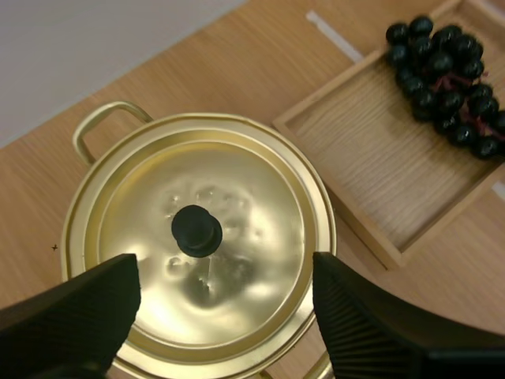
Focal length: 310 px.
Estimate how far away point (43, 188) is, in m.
0.277
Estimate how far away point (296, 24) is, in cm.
33.3
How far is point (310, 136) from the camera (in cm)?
28.3
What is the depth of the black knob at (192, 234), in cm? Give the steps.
True size ≈ 2.5 cm
Opposite edges: (179, 248), (212, 215)
Size in pixels = sqrt((212 - 179)^2 + (248 - 215)^2) = 47 px
Distance from the camera = focal length * true size / size in pixels = 310 * 2.5 / 47 = 16.5 cm
